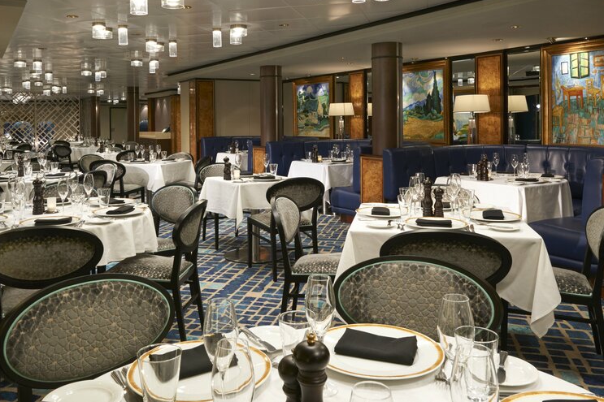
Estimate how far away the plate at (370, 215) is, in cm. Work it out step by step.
Endpoints: (356, 211), (401, 213)
Physical size ≈ 25.0 cm
Apparent size = √((401 − 356)² + (213 − 211)²) = 45 px
Focal length ≈ 550 px
Depth = focal length × physical size / apparent size = 550 × 25.0 / 45 = 305.6 cm
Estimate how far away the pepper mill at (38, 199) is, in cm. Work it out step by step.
Endpoints: (38, 178), (38, 215)
Physical size ≈ 22.3 cm
Apparent size = 215 − 178 = 37 px
Depth = focal length × physical size / apparent size = 550 × 22.3 / 37 = 331.5 cm
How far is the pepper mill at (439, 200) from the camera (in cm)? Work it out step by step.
Endpoints: (438, 186), (438, 217)
Physical size ≈ 17.6 cm
Apparent size = 217 − 186 = 31 px
Depth = focal length × physical size / apparent size = 550 × 17.6 / 31 = 312.3 cm
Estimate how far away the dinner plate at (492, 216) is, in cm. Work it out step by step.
Endpoints: (470, 216), (521, 217)
Physical size ≈ 27.0 cm
Apparent size = √((521 − 470)² + (217 − 216)²) = 51 px
Depth = focal length × physical size / apparent size = 550 × 27.0 / 51 = 291.2 cm
